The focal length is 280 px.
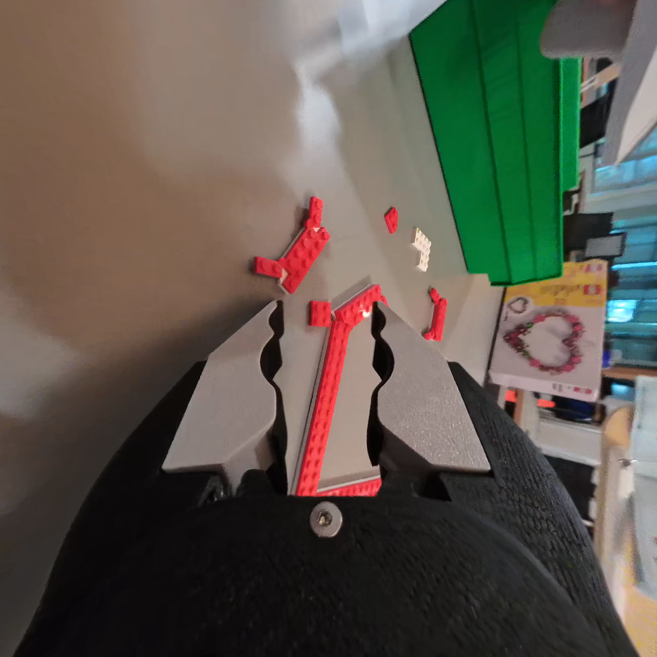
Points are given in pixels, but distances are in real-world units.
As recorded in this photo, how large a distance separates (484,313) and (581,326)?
0.152 meters

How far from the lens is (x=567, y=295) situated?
0.476 metres

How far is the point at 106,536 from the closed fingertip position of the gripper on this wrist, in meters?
0.122

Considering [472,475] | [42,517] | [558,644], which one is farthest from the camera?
[42,517]

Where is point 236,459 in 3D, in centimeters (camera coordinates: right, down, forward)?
(-2.1, 3.1, 6.4)

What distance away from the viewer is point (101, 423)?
101mm

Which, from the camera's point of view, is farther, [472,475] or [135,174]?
[135,174]

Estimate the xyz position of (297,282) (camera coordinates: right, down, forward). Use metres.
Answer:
(-0.018, -0.026, 0.156)

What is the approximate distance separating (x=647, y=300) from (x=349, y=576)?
7.563m

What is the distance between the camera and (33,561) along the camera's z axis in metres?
0.090

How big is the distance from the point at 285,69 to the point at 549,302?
21.31 inches

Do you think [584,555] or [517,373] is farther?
[517,373]

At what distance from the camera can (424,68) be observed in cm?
24.7

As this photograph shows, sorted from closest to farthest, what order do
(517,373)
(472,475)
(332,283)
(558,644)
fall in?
(558,644), (472,475), (332,283), (517,373)

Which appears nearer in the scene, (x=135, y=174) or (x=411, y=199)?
(x=135, y=174)

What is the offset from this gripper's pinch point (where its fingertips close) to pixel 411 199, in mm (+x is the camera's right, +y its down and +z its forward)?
(78, -107, 105)

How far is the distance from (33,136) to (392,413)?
0.137 metres

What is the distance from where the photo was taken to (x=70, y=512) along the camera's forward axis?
0.317 ft

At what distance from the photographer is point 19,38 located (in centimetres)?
8.2

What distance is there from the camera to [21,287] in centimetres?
8.5

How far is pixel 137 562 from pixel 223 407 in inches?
1.41

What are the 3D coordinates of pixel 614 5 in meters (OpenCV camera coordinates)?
(0.114, -0.129, 0.110)

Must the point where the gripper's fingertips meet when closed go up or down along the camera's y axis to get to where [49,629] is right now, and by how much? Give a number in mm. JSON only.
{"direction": "down", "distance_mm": 59}

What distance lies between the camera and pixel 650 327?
4.935 m

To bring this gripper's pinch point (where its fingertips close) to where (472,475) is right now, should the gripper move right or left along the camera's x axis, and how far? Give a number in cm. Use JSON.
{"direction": "right", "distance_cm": 3.2}

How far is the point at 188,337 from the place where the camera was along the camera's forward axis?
4.79 inches

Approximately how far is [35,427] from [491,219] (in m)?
0.387
